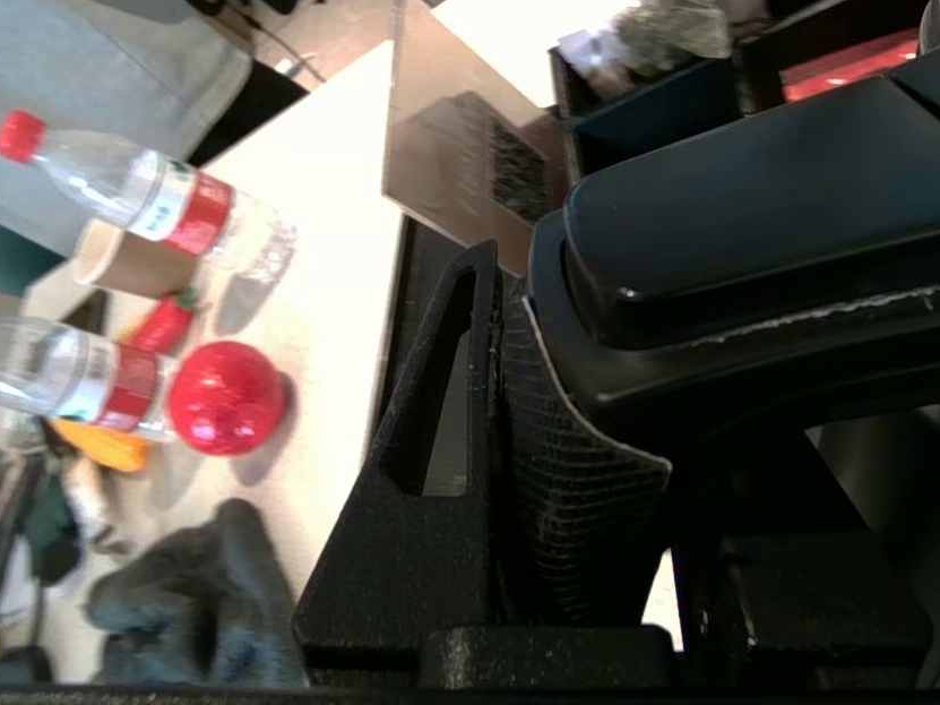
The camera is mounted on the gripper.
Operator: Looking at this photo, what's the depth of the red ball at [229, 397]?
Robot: 48.9 cm
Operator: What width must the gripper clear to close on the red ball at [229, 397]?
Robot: 7.4 cm
